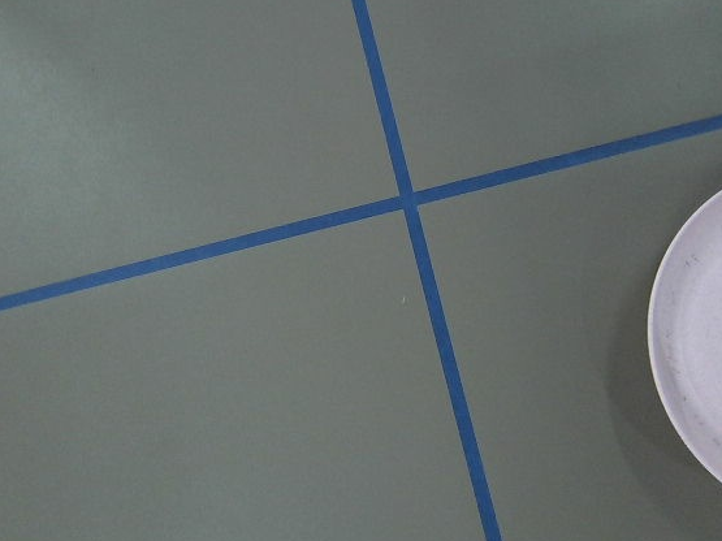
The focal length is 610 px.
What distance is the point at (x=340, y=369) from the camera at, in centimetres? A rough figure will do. Looks like 42 cm.
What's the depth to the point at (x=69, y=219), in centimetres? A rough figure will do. Close to 45 cm.
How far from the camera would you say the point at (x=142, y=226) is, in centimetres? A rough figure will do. Close to 45 cm.
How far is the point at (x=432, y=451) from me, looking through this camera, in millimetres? About 412 mm from the camera.
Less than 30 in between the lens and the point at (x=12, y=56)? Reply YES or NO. YES
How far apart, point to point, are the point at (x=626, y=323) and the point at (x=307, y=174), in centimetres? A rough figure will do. Straight line: 25 cm.
